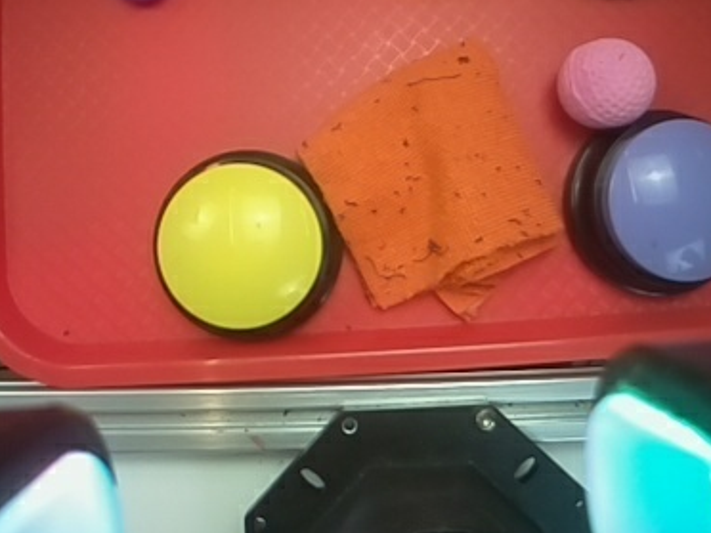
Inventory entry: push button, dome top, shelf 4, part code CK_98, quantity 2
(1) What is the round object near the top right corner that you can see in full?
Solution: It is a pink ball with a dimpled surface.
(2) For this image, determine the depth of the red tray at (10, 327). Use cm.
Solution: Close to 29.4 cm.
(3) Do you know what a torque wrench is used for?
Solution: A torque wrench is used to tighten a bolt or nut to a set torque.
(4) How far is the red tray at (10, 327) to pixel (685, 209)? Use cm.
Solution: I get 31.0 cm.
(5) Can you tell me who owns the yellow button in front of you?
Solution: I can't tell who owns the yellow button from a photo.
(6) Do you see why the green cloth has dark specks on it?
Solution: The cloth is orange, not green.
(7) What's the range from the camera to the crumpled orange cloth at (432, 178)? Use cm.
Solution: The crumpled orange cloth at (432, 178) sits about 28.1 cm away.
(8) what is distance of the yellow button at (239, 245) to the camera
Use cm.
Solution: Its depth is about 26.5 cm.
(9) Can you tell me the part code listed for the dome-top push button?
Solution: The listed part code is CK_98.
